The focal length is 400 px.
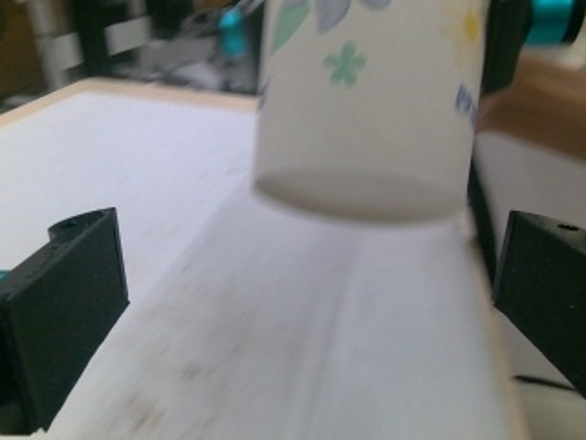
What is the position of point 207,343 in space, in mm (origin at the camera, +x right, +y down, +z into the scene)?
(-49, 71, 225)

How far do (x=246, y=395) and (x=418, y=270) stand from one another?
15.9 centimetres

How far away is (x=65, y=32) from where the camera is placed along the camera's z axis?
1.83m

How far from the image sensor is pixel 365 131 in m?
0.09

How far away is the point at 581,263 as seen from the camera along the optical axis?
0.08 metres

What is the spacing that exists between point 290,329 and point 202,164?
0.23m

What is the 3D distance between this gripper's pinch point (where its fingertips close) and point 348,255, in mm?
197

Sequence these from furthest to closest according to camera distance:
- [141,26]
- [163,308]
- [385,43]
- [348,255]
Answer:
[141,26]
[348,255]
[163,308]
[385,43]

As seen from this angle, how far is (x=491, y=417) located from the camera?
20.5 cm

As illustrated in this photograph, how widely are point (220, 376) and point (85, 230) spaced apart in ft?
0.50

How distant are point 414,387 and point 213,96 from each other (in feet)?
1.73

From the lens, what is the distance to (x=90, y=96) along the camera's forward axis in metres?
0.55

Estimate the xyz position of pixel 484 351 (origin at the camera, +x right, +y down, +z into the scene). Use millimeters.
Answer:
(113, 77, 240)

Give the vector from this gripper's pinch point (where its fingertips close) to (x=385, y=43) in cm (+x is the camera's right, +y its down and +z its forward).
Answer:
(1.7, -4.7, -2.0)

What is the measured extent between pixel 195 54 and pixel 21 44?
4.602 feet

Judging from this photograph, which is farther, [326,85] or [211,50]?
[211,50]

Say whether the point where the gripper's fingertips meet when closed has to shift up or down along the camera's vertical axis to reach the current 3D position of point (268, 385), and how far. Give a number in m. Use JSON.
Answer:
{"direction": "down", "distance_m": 0.081}

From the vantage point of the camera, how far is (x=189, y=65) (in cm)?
199.5

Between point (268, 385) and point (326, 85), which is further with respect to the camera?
point (268, 385)

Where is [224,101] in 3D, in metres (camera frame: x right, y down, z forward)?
(-0.104, -0.179, 0.593)

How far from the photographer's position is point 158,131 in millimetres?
469

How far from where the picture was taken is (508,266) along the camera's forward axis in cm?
9.7

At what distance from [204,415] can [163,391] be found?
2.5 cm

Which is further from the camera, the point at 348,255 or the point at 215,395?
the point at 348,255

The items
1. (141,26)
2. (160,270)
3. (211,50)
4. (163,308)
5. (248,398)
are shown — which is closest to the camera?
(248,398)

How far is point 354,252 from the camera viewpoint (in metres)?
0.31

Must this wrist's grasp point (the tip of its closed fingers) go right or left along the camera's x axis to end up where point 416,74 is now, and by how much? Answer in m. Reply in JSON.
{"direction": "right", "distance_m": 0.024}
